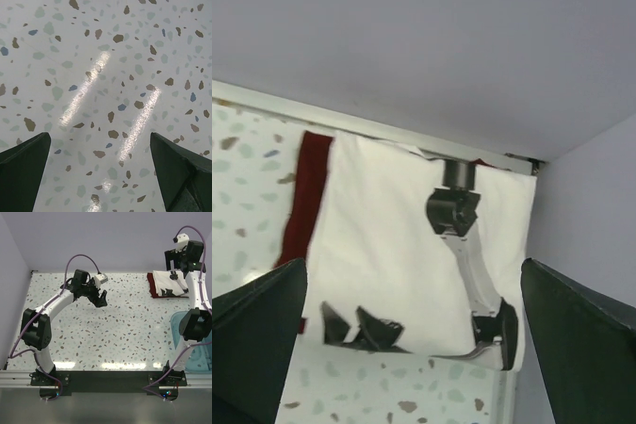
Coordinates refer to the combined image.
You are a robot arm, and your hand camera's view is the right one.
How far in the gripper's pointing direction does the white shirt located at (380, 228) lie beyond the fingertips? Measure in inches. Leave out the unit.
6.2
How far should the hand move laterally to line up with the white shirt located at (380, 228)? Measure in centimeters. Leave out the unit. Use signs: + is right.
-3.5
